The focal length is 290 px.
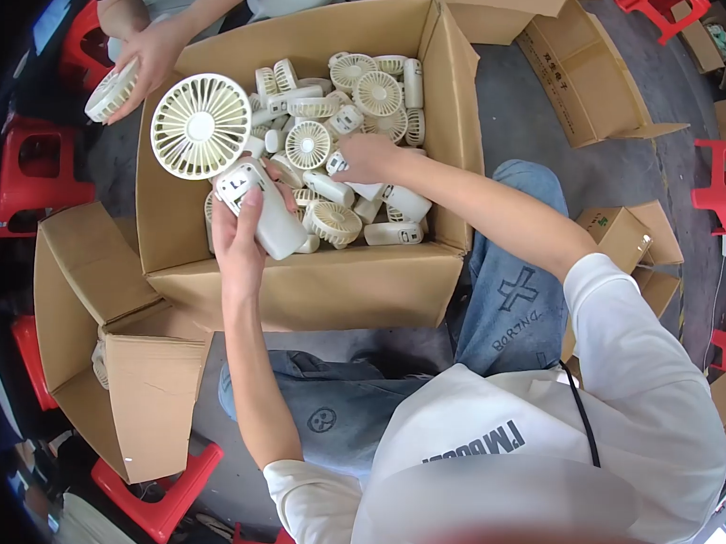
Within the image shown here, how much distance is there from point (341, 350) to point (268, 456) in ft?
1.38

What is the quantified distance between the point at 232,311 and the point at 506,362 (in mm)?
341

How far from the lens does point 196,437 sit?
2.613 ft

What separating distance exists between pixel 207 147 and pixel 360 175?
23.0 centimetres

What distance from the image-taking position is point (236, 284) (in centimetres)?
25.7

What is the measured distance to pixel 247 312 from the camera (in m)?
0.28

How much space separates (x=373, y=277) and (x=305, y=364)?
169mm

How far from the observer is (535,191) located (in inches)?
11.63

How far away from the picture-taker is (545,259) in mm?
263

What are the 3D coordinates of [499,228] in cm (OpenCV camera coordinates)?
(14.8, -4.8, 28.9)

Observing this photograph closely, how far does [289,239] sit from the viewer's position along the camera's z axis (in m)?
0.28

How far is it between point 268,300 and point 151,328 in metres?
0.33

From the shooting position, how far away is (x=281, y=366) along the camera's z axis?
14.76 inches

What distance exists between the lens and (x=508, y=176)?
31.3cm

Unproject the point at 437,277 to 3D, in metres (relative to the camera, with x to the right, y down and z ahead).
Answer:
(0.100, 0.007, 0.383)

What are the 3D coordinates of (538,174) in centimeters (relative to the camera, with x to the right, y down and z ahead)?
(21.5, -12.5, 29.9)

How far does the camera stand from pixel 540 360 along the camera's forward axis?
0.33 m
